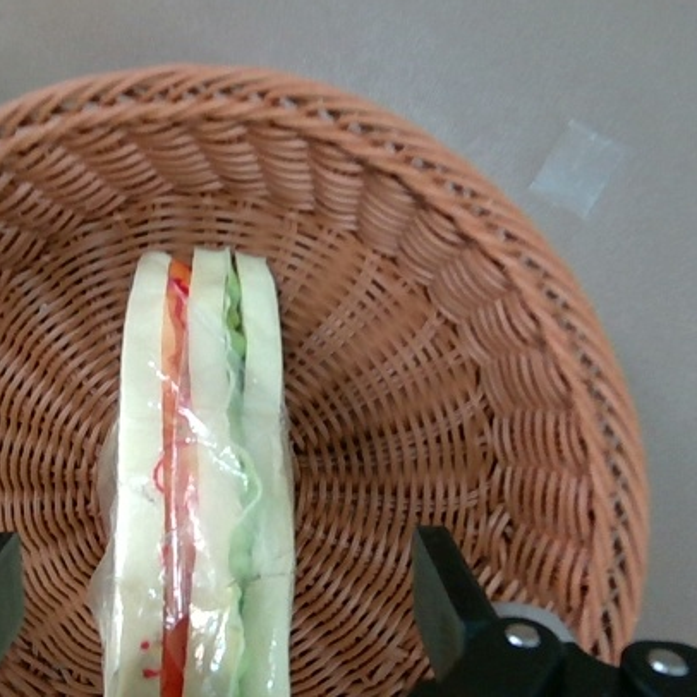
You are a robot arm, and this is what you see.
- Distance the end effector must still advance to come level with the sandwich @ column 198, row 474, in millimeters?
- 22mm.
